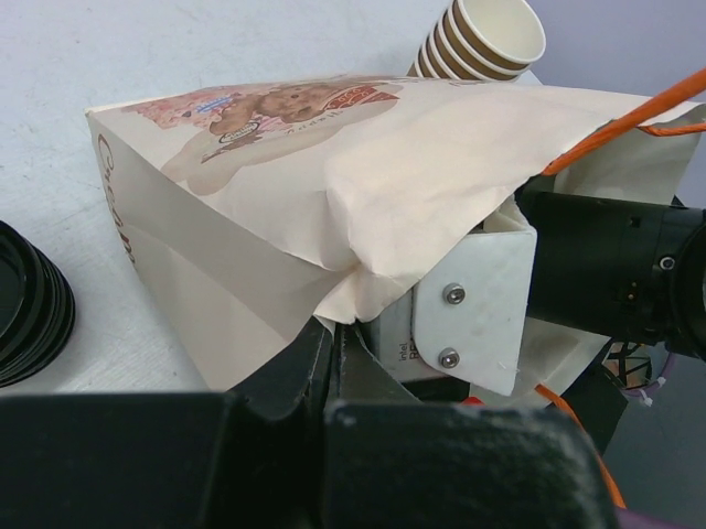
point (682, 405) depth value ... 0.51 m.
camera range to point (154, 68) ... 0.39 m.
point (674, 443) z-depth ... 0.48 m.
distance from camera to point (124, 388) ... 0.30 m.
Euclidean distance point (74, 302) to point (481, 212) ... 0.29 m.
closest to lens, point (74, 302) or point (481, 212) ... Point (481, 212).
